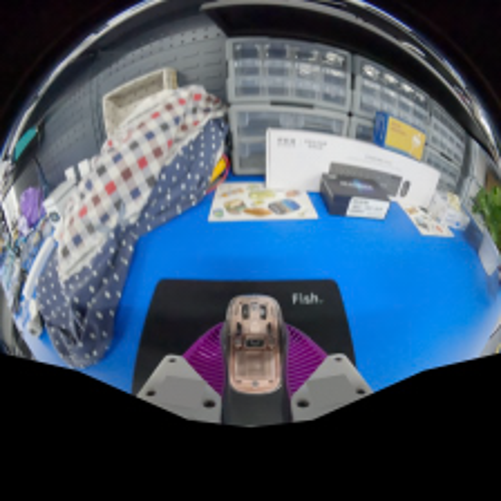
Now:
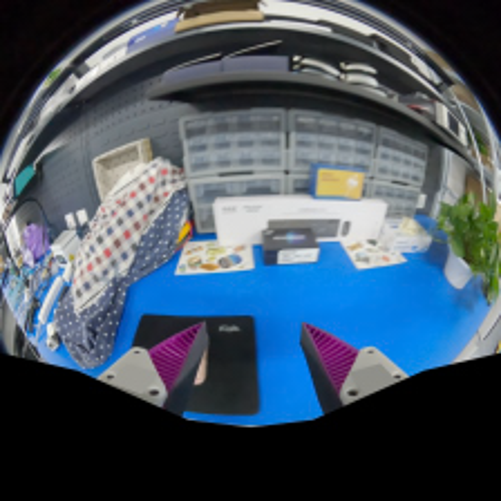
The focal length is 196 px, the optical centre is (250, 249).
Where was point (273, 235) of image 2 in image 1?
[339, 181]
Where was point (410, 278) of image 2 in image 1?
[459, 253]
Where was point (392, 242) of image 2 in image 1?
[444, 213]
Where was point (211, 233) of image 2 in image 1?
[252, 175]
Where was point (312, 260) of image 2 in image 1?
[380, 216]
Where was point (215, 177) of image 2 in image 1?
[267, 106]
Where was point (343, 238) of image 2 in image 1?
[401, 199]
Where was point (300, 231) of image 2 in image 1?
[366, 181]
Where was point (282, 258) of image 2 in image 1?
[352, 208]
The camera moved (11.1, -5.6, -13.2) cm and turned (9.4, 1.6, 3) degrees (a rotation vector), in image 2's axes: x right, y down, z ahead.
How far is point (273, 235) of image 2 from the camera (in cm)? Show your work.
Match in image 1: (339, 181)
Lens distortion: too large to triangulate
Depth ≈ 52.8 cm
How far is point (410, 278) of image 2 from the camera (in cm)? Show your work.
Match in image 1: (459, 253)
Lens distortion: too large to triangulate
Depth ≈ 42.2 cm
